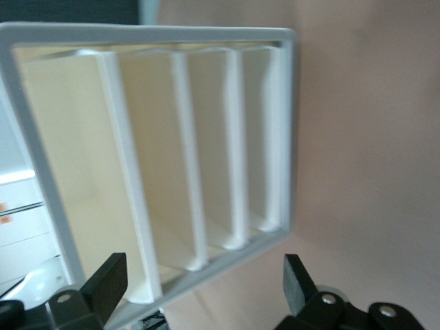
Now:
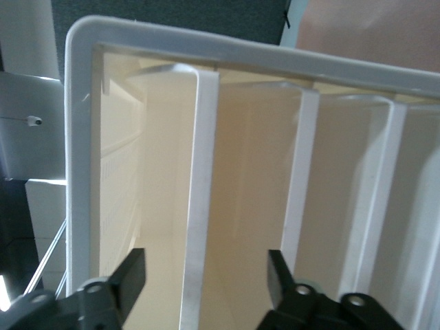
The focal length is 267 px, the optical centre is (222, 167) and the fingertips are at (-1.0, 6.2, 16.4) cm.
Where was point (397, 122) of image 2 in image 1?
[237, 61]
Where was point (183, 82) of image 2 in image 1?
[88, 62]
